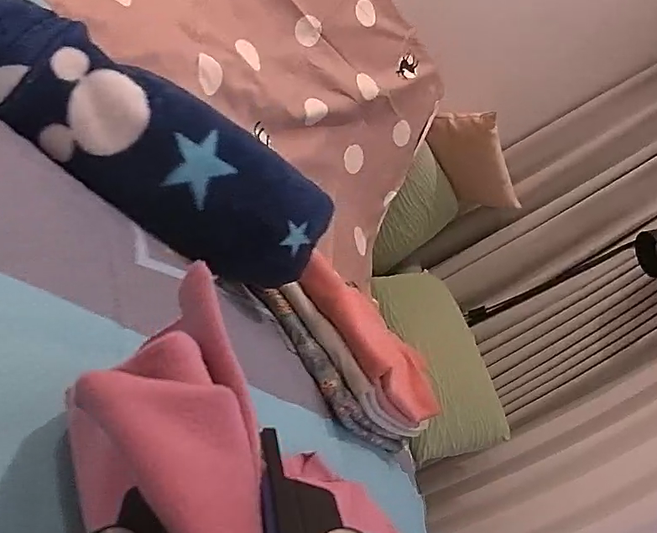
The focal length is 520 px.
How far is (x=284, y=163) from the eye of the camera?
1.376 feet

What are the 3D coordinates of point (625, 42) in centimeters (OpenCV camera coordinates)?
(113.2, -82.5, 154.2)

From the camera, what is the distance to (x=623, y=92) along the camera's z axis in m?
1.65

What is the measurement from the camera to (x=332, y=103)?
1067 mm

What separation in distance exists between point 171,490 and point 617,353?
4.960 feet

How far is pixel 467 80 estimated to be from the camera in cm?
148.4

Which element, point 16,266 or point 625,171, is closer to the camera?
point 16,266

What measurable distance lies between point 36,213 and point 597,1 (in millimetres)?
1793

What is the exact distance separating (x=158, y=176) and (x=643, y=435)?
1452 millimetres

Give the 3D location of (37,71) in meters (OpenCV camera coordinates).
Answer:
(-0.194, -0.142, 0.300)

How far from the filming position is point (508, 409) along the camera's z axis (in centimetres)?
139.6

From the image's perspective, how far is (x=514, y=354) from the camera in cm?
146.2

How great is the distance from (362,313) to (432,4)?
109.7cm

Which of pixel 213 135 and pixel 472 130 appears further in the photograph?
pixel 472 130

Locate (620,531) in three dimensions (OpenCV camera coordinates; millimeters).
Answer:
(865, 695, 1141)

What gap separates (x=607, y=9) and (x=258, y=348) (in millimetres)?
1743

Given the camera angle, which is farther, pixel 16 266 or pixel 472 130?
pixel 472 130

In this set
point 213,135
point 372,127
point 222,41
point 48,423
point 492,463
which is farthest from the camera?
point 492,463

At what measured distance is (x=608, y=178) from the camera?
1.55 m

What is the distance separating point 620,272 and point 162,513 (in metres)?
1.62

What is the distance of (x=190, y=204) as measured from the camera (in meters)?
0.37

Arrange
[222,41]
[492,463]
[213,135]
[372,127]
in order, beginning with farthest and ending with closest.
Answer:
[492,463]
[372,127]
[222,41]
[213,135]

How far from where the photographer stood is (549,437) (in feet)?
4.39
